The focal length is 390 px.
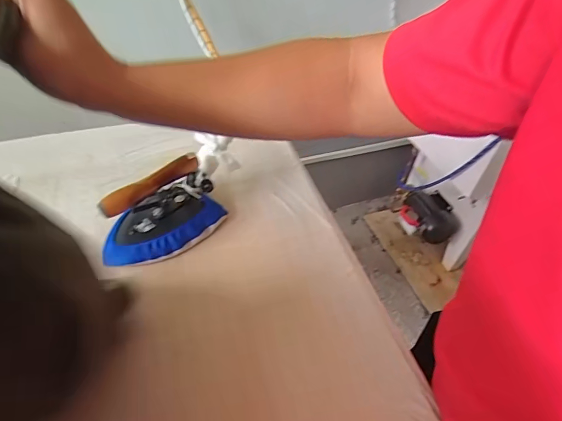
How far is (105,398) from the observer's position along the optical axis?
0.465 m

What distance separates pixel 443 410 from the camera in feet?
1.495

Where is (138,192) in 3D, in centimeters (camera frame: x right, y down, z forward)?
(-21.0, -2.7, 55.8)

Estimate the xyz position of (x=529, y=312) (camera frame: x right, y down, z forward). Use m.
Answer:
(0.165, 0.068, 0.266)

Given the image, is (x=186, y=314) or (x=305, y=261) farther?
(x=305, y=261)

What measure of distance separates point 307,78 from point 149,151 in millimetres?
527

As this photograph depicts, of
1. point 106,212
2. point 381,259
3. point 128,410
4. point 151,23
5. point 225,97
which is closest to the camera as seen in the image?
point 225,97

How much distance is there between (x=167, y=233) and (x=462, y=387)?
44.0 centimetres

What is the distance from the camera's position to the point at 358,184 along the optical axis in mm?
1895

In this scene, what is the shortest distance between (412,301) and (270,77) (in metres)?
1.503

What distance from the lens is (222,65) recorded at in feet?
1.092

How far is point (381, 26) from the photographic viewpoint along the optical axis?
1.335 metres

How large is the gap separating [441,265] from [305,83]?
159.0 cm

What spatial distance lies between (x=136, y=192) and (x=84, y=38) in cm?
29.1

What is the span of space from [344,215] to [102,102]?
1.720m

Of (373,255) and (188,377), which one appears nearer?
(188,377)

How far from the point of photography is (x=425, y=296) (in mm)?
1649

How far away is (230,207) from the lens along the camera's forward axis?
2.259ft

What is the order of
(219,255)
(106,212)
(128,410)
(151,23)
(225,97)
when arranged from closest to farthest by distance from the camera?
(225,97)
(128,410)
(106,212)
(219,255)
(151,23)

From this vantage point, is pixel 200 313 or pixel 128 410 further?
pixel 200 313

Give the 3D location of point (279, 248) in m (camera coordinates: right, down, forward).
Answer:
(-0.003, 0.064, 0.654)

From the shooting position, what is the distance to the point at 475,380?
1.156 feet

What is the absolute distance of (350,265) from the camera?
0.633m
